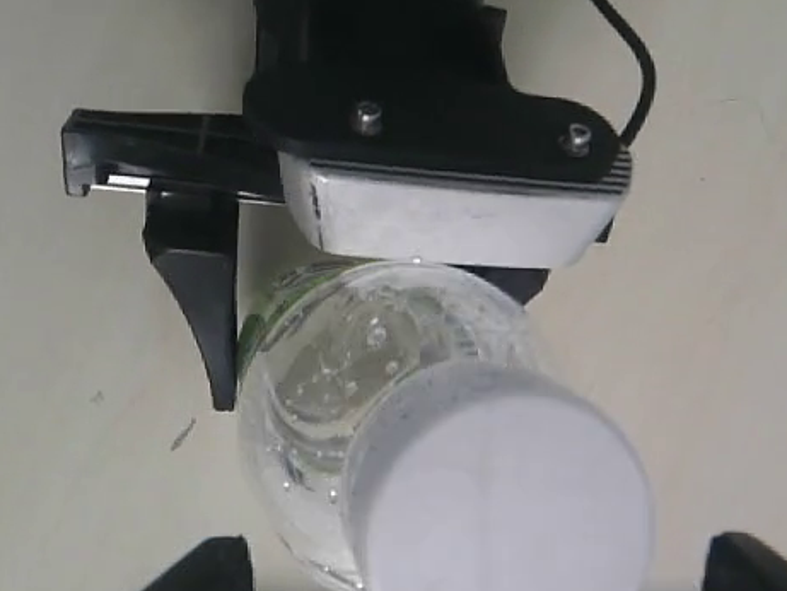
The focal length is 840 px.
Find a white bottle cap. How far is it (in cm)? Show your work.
Location: (499, 503)
Opposite edges: (360, 568), (639, 462)
Size in the image = √((639 - 360)² + (568 - 462)²) = 298 px
Actual size ≈ 3.9 cm
Distance from the camera = focal length × actual size / size in the image = 840 × 3.9 / 298 = 11.0 cm
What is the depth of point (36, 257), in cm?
30.0
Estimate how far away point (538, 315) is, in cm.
36.2
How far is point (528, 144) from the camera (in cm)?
18.3
